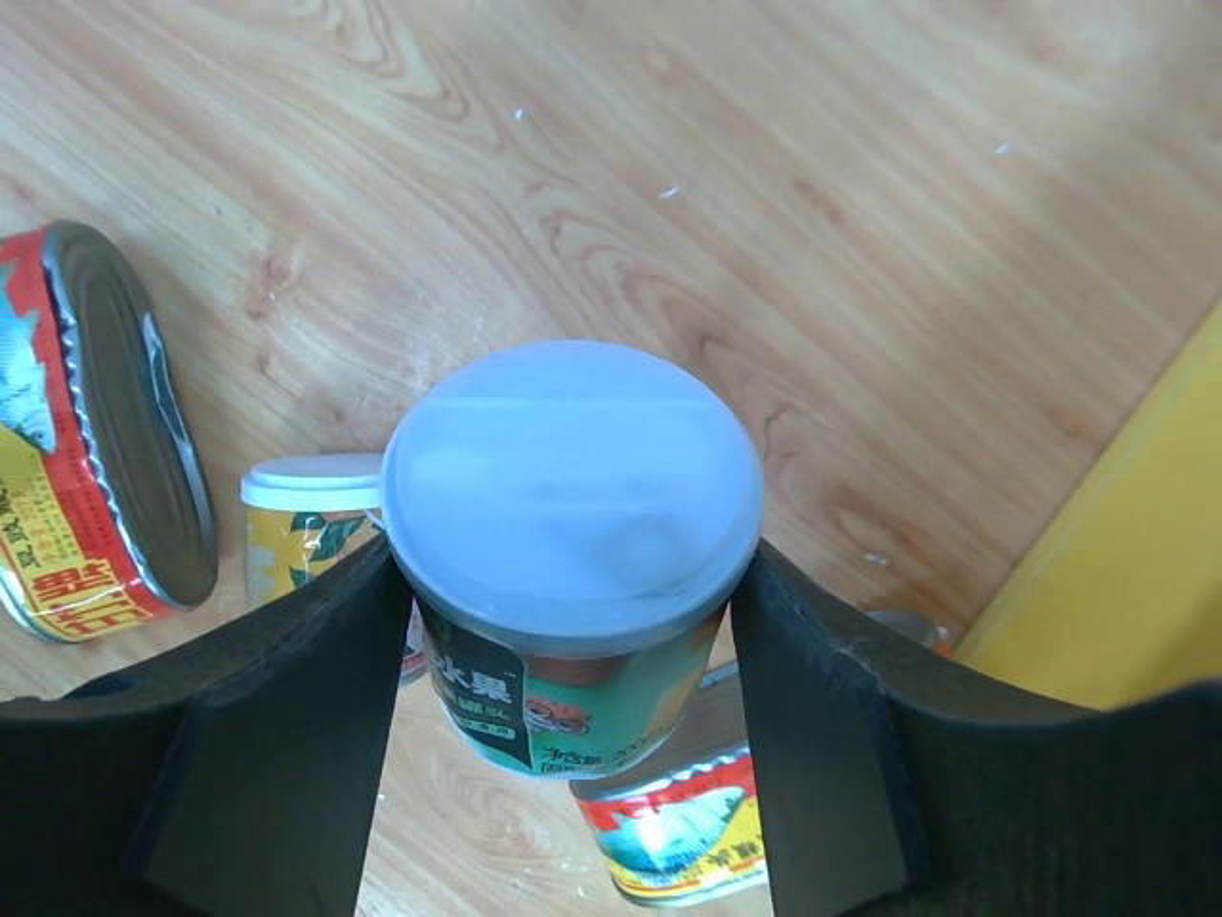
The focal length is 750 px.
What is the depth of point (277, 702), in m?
0.086
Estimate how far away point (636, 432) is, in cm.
13.1
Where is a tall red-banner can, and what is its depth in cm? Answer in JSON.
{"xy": [107, 533], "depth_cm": 23.9}
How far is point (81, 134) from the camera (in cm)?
28.7
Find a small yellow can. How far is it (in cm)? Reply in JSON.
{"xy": [312, 505], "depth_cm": 23.5}
